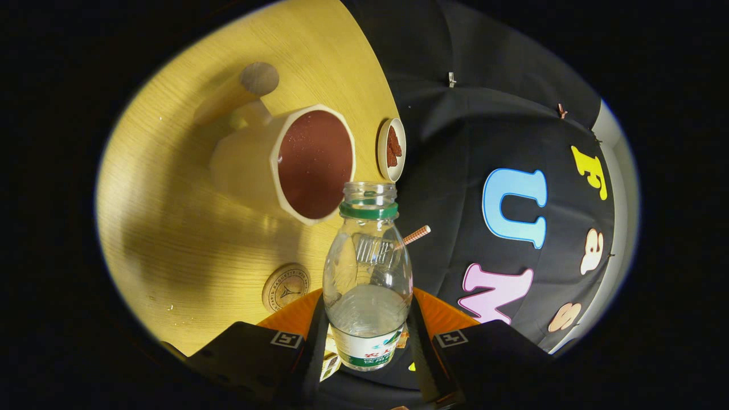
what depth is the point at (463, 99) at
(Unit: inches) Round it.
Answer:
27
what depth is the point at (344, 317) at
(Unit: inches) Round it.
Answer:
4
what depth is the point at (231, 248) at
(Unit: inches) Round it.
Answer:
6
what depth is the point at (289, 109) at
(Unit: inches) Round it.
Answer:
7
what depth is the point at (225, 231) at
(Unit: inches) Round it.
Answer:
5
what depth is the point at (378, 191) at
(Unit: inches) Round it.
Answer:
4
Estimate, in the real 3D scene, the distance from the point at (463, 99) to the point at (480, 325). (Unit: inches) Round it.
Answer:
41
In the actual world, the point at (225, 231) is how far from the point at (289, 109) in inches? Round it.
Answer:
7
